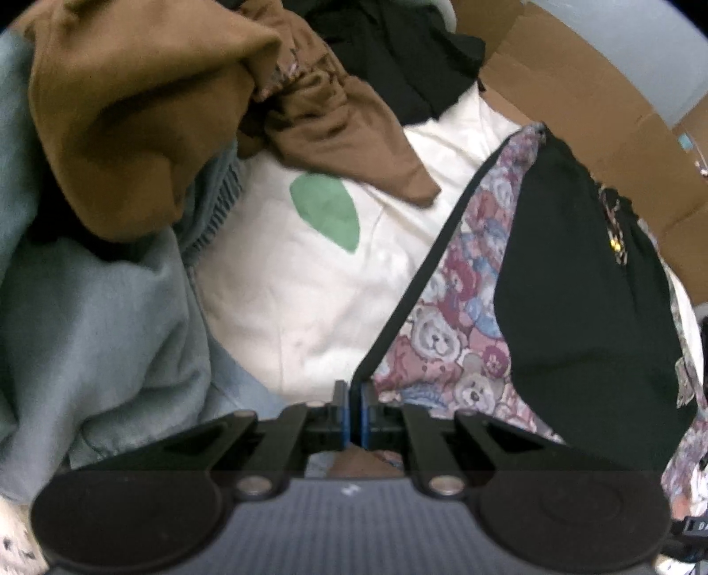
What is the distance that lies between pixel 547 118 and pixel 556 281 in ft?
1.29

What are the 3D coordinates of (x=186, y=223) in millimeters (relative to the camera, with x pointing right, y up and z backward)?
(-98, 53, -167)

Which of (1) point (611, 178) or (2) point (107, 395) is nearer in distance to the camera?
(2) point (107, 395)

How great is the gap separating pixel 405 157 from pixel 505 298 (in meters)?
0.14

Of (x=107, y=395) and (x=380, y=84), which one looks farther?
(x=380, y=84)

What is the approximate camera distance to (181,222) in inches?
6.49

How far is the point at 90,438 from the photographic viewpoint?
119 mm

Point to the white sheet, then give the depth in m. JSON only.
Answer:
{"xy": [310, 288], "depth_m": 0.208}

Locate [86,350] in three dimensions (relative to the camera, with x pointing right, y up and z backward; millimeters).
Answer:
(-99, -12, -91)

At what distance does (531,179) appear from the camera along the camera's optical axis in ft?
1.02

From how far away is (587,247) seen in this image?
0.31 m

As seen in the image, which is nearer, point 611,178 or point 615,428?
point 615,428

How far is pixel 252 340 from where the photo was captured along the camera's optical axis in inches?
7.54

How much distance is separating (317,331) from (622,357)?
0.33 metres

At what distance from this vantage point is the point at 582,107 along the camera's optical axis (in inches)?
15.28

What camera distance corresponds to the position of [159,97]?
7.7cm

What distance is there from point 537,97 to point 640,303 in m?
0.39

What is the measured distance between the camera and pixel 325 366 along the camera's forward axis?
200 millimetres
